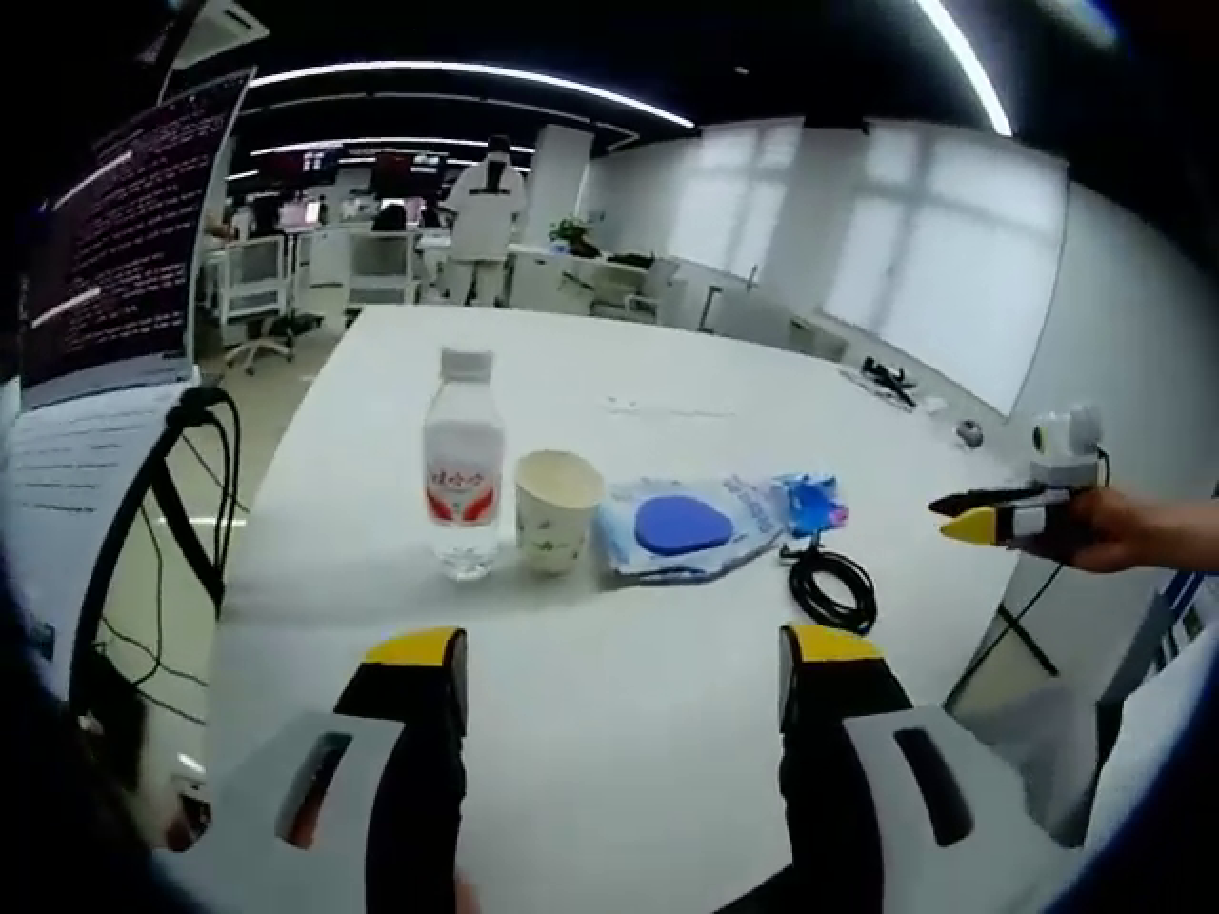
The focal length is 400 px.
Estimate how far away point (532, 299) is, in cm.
302.5
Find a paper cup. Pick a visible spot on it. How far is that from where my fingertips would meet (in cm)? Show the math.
Where the fingertips would meet: at (614, 610), depth ≈ 12.4 cm
Paper cup: at (557, 511), depth ≈ 27.0 cm
Forward = object depth - fingertip depth = 27.0 - 12.4 = 14.6 cm
Right of the fingertips ≈ -4.2 cm
Down from the fingertips ≈ -1.2 cm
Distance = √(forward² + right² + down²) = √(14.6² + (-4.2)² + (-1.2)²) = 15.2 cm
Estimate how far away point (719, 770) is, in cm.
19.7
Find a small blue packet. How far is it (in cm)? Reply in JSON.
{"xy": [816, 503], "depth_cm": 50.1}
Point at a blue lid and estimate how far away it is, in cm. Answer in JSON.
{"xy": [677, 524], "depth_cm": 39.4}
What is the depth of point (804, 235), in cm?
270.4
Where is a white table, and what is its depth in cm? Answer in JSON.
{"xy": [570, 667], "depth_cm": 24.8}
